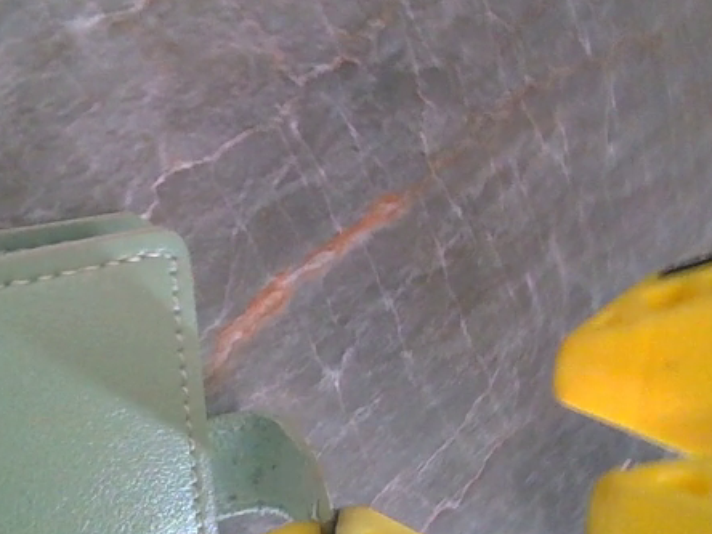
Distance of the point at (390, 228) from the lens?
0.141 meters.

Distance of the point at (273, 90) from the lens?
0.118 meters.

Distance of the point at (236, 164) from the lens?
0.115 meters.

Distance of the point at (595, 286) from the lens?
0.197 meters.

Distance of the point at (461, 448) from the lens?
0.169 meters.

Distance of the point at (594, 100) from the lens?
0.181 meters.

